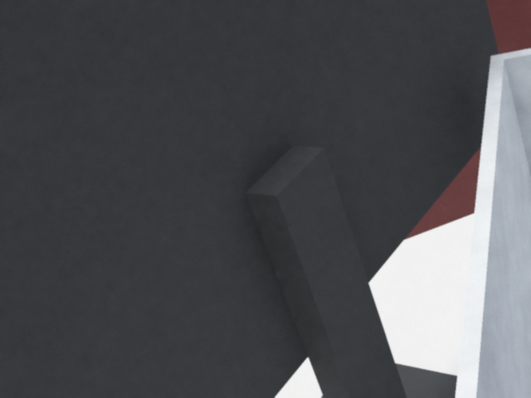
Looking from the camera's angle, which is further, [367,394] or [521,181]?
[521,181]

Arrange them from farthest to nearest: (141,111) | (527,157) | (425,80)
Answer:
(527,157) → (425,80) → (141,111)

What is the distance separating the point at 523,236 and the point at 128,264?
13.39 inches

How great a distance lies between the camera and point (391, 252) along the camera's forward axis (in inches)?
32.81

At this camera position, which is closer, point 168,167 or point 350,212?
point 168,167

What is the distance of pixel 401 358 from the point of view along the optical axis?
0.954m

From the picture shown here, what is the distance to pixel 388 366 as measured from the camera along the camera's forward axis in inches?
31.25

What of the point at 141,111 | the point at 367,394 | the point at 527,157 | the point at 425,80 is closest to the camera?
the point at 141,111

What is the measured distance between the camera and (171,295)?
0.652 meters

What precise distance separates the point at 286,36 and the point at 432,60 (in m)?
0.182

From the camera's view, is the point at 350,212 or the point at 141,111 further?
the point at 350,212

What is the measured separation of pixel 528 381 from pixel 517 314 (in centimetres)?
4.6

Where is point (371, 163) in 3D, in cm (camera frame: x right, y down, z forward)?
(7.6, -2.5, 80.3)

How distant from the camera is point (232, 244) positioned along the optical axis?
691 millimetres

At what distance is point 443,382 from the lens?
89.7 centimetres

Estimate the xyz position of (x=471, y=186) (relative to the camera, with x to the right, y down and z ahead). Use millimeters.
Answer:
(524, -31, 2828)

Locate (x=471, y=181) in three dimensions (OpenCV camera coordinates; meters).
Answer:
(0.529, -0.046, 2.851)

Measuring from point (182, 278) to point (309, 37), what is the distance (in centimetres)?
18.8

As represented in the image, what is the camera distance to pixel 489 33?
3.028 ft

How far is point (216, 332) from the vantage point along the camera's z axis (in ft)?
2.252

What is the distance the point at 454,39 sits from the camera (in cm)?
88.0

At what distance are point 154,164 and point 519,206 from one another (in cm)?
32.4

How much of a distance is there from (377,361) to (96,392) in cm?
24.2
